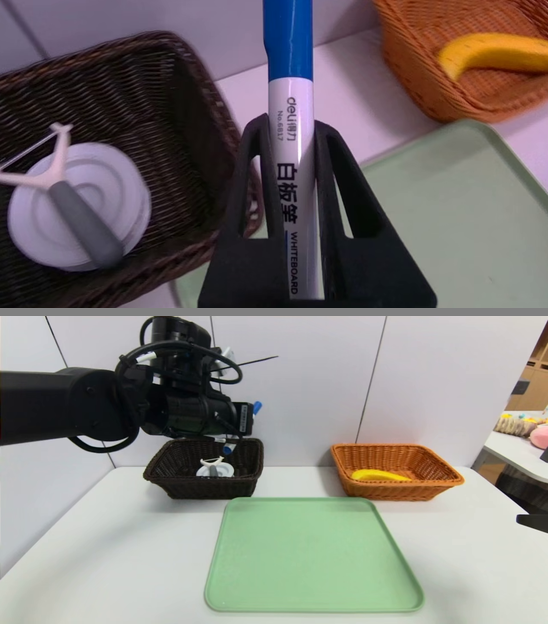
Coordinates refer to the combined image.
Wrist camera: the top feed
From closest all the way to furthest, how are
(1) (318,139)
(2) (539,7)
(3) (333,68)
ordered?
(1) (318,139) < (3) (333,68) < (2) (539,7)

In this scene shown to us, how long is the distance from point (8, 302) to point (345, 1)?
443 millimetres

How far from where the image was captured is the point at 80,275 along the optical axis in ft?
1.001

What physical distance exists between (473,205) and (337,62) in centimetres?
22.6

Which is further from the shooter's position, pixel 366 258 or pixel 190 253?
pixel 190 253

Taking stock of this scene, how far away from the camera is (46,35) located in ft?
0.873

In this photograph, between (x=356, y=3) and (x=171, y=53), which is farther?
(x=356, y=3)

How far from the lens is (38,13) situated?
247mm

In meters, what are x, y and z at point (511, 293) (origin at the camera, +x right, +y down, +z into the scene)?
(0.226, 0.133, 0.348)

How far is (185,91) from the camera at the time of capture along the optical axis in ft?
1.041

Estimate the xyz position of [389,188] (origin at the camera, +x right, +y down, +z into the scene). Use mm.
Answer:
(122, 36, 381)

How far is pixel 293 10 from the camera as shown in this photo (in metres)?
0.112

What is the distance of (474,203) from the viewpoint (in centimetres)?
38.4

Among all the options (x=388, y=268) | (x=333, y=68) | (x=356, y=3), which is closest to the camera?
(x=388, y=268)

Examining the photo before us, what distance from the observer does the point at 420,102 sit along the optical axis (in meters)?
0.416

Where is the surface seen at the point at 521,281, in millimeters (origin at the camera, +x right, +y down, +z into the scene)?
(241, 124, 354)

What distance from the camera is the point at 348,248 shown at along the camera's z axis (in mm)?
77

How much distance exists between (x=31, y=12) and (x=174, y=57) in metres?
0.109

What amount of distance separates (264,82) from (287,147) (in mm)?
332

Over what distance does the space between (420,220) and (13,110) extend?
0.392 meters

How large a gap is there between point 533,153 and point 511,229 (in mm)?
107

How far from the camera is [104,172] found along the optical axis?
30.5cm

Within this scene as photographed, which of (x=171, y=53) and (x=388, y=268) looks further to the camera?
(x=171, y=53)
